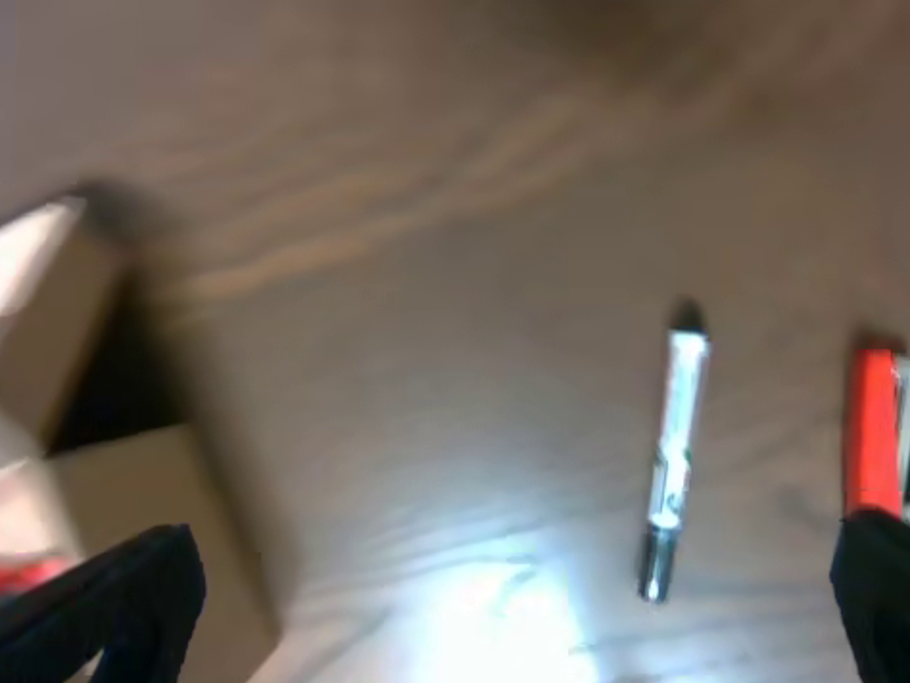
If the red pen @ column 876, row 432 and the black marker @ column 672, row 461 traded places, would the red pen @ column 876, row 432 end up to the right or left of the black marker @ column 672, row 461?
Left.

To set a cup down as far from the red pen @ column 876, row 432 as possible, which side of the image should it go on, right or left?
Left.

